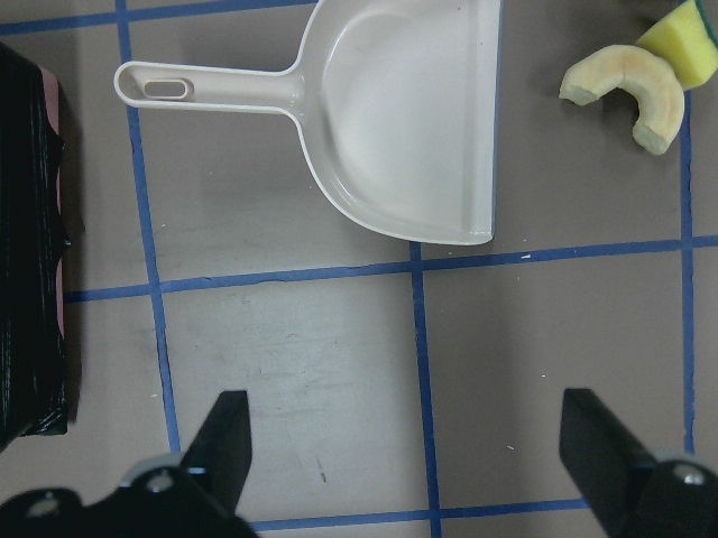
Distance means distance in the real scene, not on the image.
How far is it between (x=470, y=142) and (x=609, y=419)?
364 millimetres

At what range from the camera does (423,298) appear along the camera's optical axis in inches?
18.64

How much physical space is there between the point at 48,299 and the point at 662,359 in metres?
0.542

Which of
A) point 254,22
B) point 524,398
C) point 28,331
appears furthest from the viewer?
point 524,398

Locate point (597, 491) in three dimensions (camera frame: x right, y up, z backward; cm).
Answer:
(5.2, -5.1, -11.9)

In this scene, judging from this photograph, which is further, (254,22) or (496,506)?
(496,506)

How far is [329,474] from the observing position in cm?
49.4

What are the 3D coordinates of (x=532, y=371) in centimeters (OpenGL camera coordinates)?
(15.0, -9.5, -47.8)

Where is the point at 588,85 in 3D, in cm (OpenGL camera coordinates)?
(17.5, 14.5, -41.6)

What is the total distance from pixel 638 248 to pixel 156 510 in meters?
0.469

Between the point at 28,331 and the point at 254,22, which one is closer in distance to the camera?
the point at 28,331

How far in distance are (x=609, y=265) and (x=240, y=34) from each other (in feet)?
1.251

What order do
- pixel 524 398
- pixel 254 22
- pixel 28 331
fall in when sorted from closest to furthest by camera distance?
pixel 28 331 < pixel 254 22 < pixel 524 398

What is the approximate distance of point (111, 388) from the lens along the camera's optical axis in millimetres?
490

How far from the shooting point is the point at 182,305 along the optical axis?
0.479 m

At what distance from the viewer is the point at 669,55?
0.415m

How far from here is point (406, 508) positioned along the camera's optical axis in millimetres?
495

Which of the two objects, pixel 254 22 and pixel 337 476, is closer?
pixel 254 22

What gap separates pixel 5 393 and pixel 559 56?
0.522m

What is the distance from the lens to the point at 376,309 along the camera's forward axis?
0.475 m

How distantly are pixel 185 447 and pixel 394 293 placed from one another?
24.7cm

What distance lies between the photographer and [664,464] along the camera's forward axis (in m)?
0.101

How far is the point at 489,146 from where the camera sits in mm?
454
